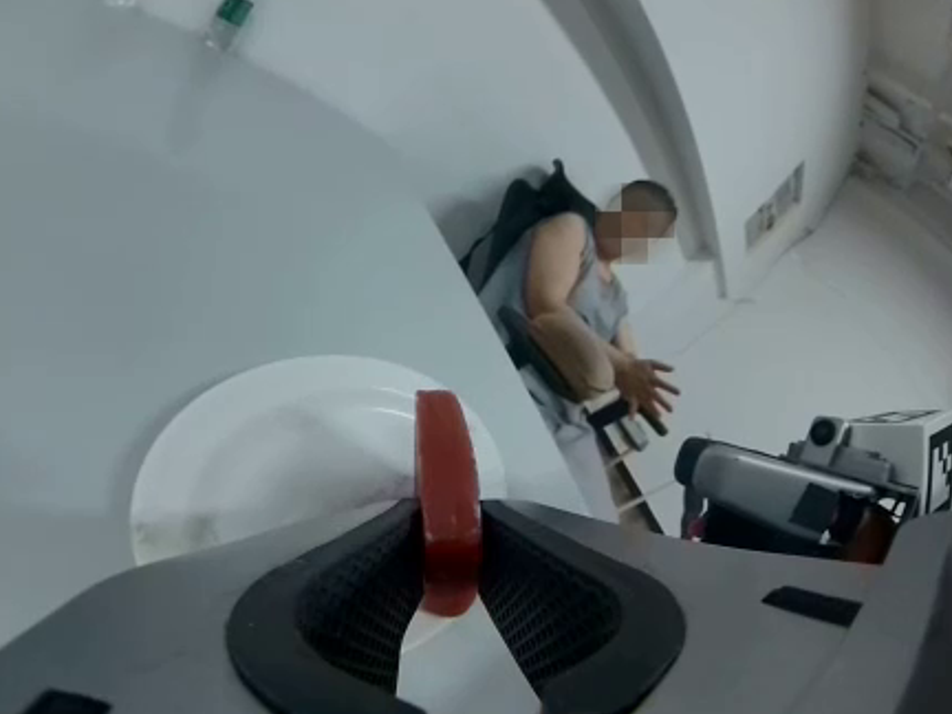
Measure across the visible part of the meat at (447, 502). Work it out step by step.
True span ≈ 1.7 cm
Opposite edges: (420, 504), (480, 501)
Span in the image = √((480 − 420)² + (504 − 501)²) = 60 px
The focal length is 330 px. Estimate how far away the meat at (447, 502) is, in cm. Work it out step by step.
Depth = focal length × true span / span in the image = 330 × 1.7 / 60 = 9.3 cm
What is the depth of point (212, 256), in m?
0.161
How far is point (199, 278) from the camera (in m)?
0.146
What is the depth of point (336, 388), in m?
0.149
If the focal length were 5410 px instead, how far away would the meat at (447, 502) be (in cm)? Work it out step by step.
Depth = focal length × true span / span in the image = 5410 × 1.7 / 60 = 153.3 cm
